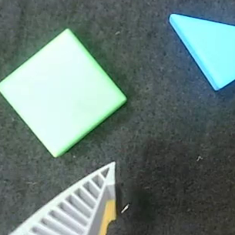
I'm curious how wide the green square at <60, 91> is. Measure in centimeters. Roughly is fine. Just the number.

3

